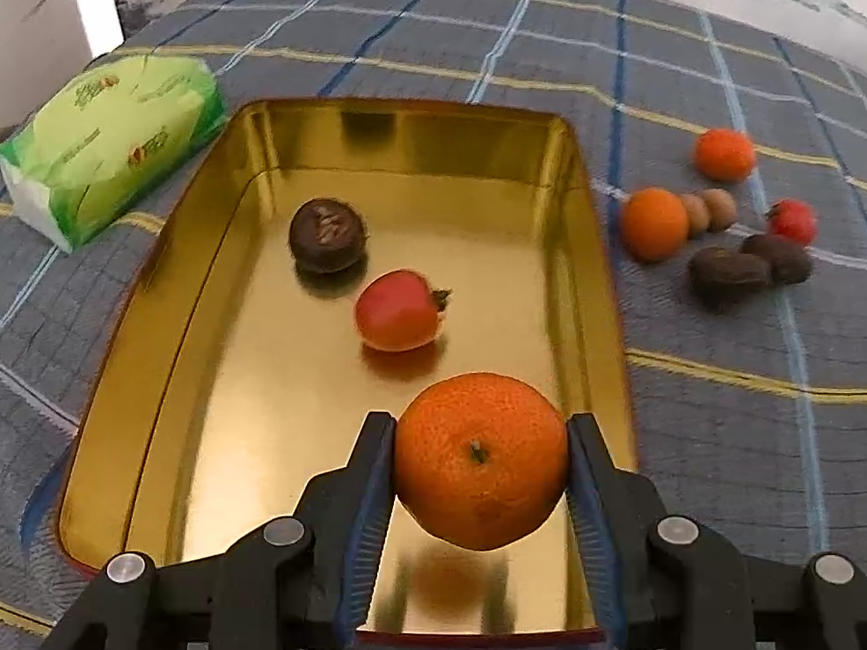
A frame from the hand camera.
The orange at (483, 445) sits 4.0 inches from the camera.
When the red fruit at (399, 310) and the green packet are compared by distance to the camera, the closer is the red fruit.
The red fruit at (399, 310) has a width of 1.3 inches.
